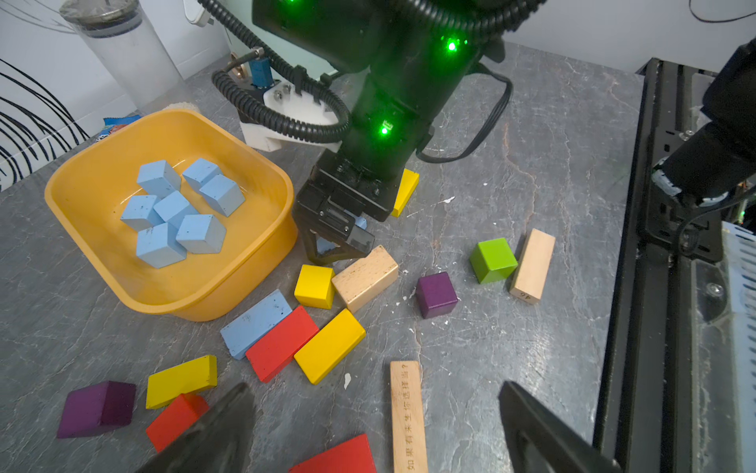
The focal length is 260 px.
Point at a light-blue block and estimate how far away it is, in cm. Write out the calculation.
Position in the image: (256, 322)
Endpoints: (246, 310), (264, 335)
Span in the image = √((264 - 246)² + (335 - 310)²) = 31 px
Physical span ≈ 2.8 cm
Distance = focal length × physical span / span in the image = 260 × 2.8 / 31 = 23.5 cm
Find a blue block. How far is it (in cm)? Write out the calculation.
Position in the image: (140, 215)
Endpoints: (121, 216), (154, 210)
Span in the image = √((154 - 121)² + (216 - 210)²) = 34 px
Physical span ≈ 3.5 cm
Distance = focal length × physical span / span in the image = 260 × 3.5 / 34 = 26.8 cm
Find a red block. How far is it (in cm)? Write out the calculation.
Position in the image: (271, 353)
Endpoints: (270, 330), (293, 356)
Span in the image = √((293 - 270)² + (356 - 330)²) = 35 px
Physical span ≈ 3.1 cm
Distance = focal length × physical span / span in the image = 260 × 3.1 / 35 = 23.0 cm
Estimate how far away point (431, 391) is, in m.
0.226
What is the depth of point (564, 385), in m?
0.227
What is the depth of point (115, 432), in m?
0.215
